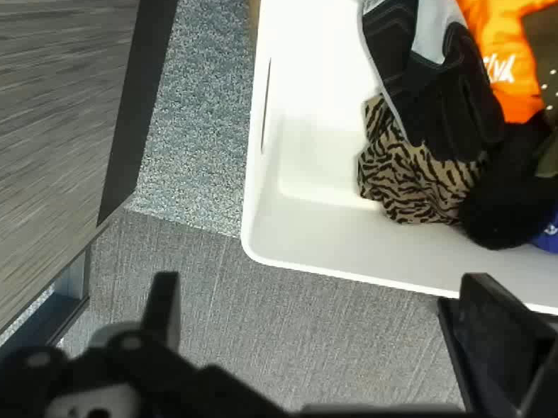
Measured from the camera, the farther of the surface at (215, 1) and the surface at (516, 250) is the surface at (215, 1).
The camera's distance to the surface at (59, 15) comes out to 27.4 inches.
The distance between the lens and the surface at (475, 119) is 20.7 inches.
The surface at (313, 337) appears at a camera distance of 63.4 inches.
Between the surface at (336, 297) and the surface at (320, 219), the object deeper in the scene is the surface at (336, 297).
